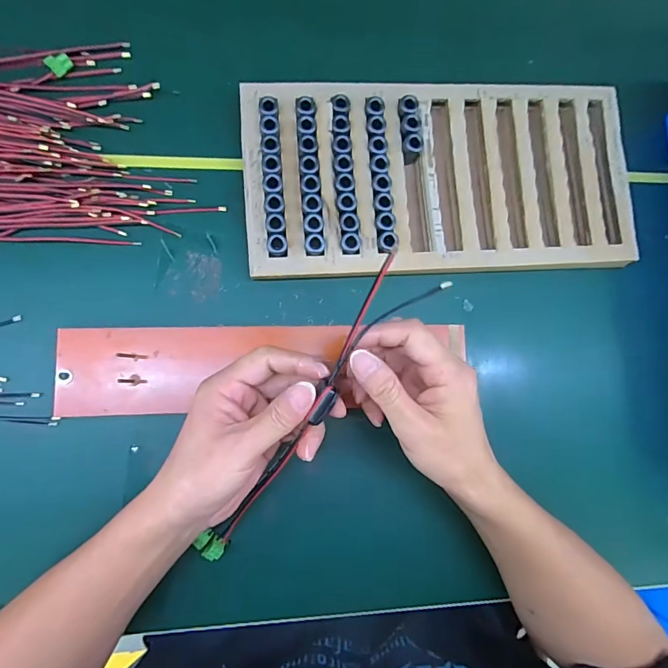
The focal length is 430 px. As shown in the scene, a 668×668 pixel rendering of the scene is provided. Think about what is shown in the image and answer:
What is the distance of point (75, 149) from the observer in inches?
14.50

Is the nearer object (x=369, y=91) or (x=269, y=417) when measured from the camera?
(x=269, y=417)

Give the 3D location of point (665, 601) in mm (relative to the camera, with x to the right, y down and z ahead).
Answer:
(628, 506, 808)

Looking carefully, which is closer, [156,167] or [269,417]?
[269,417]

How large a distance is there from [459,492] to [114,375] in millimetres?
281

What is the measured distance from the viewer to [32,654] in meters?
0.27

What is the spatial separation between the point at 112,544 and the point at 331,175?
324mm

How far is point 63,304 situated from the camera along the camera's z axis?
0.36 m

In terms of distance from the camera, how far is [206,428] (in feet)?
0.93

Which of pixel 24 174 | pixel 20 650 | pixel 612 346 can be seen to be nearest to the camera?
pixel 20 650

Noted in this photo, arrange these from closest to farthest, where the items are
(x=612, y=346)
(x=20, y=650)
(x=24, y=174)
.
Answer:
(x=20, y=650)
(x=24, y=174)
(x=612, y=346)

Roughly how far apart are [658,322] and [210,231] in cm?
43.5

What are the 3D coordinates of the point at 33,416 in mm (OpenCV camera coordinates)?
(-242, 66, 343)

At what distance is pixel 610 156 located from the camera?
1.334 feet

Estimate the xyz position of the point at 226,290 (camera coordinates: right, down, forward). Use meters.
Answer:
(-0.095, -0.039, 0.376)

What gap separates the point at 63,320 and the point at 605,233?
19.21 inches

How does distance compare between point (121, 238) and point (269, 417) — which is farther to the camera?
point (121, 238)

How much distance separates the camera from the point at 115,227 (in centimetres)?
36.7

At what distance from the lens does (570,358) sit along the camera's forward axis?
0.41 m

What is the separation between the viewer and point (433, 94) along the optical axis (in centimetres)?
39.3

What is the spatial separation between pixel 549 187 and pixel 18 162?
46.9 centimetres

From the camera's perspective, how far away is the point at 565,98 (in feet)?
1.32
